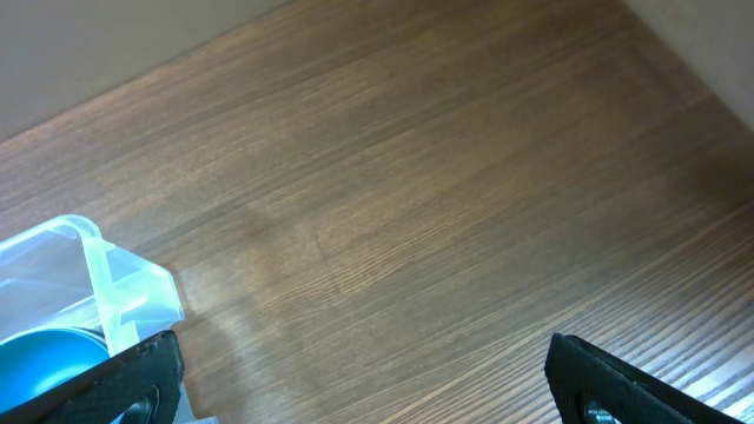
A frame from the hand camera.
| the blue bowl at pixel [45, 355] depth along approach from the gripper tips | 19.2 cm |
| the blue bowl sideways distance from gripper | left 30.8 cm |
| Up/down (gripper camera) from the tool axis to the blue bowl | down |
